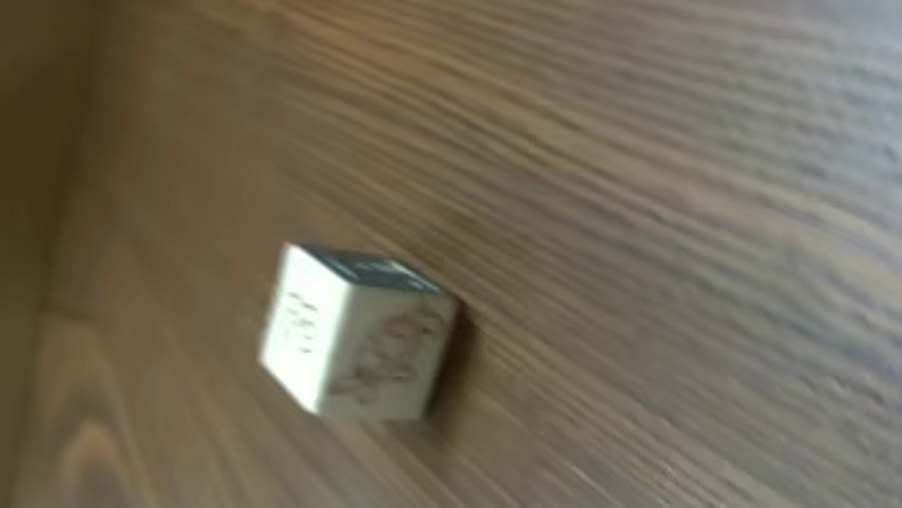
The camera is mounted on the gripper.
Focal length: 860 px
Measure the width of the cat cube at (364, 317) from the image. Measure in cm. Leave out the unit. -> 4.1
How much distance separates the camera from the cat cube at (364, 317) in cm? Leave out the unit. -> 17.6
